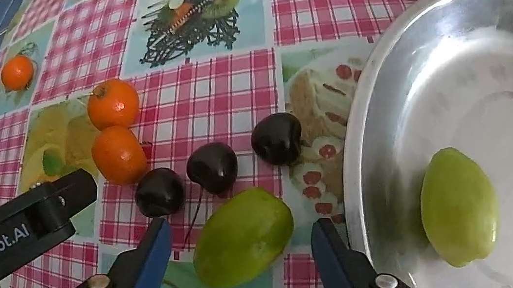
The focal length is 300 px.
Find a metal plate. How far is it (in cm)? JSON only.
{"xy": [483, 72], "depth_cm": 13.7}
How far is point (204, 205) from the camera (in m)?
0.170
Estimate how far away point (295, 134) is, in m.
0.148
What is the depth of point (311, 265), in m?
0.142
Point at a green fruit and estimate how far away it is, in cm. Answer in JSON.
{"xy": [252, 227], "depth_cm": 12.6}
